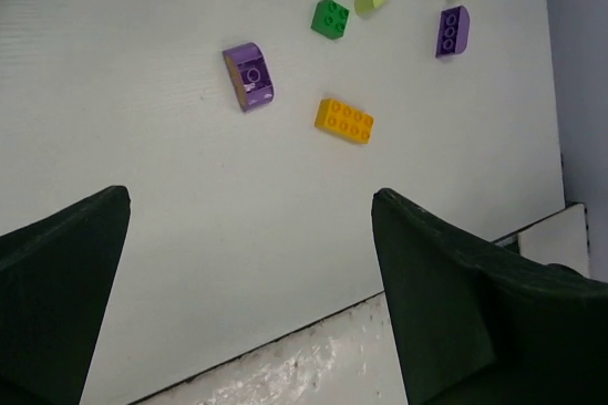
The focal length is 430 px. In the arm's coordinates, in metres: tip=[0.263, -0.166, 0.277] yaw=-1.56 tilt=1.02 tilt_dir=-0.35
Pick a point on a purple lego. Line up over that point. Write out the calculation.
Purple lego: pixel (247, 66)
Spot straight below the gripper: (109, 174)
Error right in the picture ≈ 0.121 m
Error up in the picture ≈ 0.103 m
Picture right, in the arm's axes = (cos(yaw), sin(yaw)) = (cos(-1.56), sin(-1.56)) = (0.011, -1.000)
Picture up, in the arm's axes = (-sin(yaw), cos(yaw)) = (1.000, 0.011)
Move = error right × picture right + error up × picture up = 0.121 × (0.011, -1.000) + 0.103 × (1.000, 0.011) = (0.104, -0.120) m
Goal = tip + move = (0.263, -0.166) + (0.104, -0.120) = (0.367, -0.286) m
Distance to move = √(0.104² + (-0.120)²) = 0.159 m
Lined up before the move (within 0.02 m)? 0.159 ≥ 0.02, so no
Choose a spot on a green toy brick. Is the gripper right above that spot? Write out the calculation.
Green toy brick: pixel (330, 17)
Spot straight below the gripper: (109, 174)
Error right in the picture ≈ 0.213 m
Error up in the picture ≈ 0.164 m
Picture right, in the arm's axes = (cos(yaw), sin(yaw)) = (cos(-1.56), sin(-1.56)) = (0.011, -1.000)
Picture up, in the arm's axes = (-sin(yaw), cos(yaw)) = (1.000, 0.011)
Move = error right × picture right + error up × picture up = 0.213 × (0.011, -1.000) + 0.164 × (1.000, 0.011) = (0.166, -0.211) m
Goal = tip + move = (0.263, -0.166) + (0.166, -0.211) = (0.429, -0.377) m
Distance to move = √(0.166² + (-0.211)²) = 0.268 m
Lined up (within 0.02 m)? 0.268 ≥ 0.02, so no
